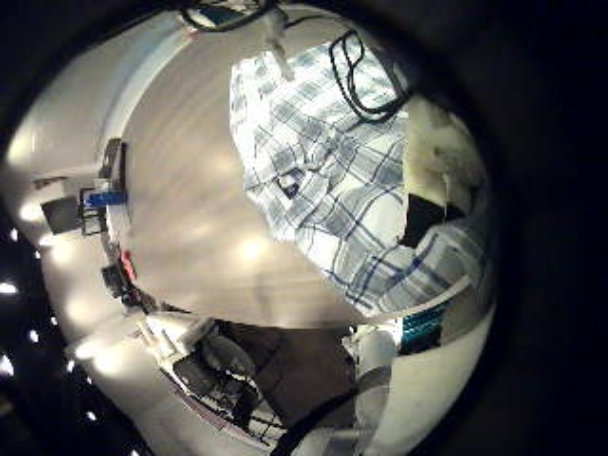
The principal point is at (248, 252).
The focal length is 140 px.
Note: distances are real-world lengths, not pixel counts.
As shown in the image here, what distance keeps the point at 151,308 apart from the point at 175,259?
3.62 m

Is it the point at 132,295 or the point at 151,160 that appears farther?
the point at 132,295

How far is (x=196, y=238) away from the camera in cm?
33.8

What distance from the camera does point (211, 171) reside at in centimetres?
26.6

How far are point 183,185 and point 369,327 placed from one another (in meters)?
0.57

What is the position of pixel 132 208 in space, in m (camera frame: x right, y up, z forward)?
(-0.579, 0.225, 0.568)

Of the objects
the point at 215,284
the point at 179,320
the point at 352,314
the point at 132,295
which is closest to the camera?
the point at 352,314

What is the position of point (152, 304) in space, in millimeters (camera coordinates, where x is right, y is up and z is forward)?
(-2149, -1184, 2739)

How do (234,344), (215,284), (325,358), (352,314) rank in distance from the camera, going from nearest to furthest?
(352,314)
(215,284)
(234,344)
(325,358)

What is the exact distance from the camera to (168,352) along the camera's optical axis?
1.68 metres

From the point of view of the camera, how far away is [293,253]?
0.22 metres

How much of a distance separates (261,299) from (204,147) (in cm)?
35.1

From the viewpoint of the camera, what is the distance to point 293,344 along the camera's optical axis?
1185 mm

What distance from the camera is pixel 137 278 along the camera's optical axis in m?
0.76

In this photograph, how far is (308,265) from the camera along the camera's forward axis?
0.21m

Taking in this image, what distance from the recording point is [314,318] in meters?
0.23

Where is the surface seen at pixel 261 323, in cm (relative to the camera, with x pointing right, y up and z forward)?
(3.0, -16.0, 29.8)

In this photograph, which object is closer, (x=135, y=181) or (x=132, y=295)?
(x=135, y=181)

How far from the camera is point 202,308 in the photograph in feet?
1.33

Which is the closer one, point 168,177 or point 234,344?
point 168,177

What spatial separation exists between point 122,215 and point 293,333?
1.53m

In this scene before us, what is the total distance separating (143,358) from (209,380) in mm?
3403

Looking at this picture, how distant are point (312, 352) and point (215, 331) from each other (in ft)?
3.54
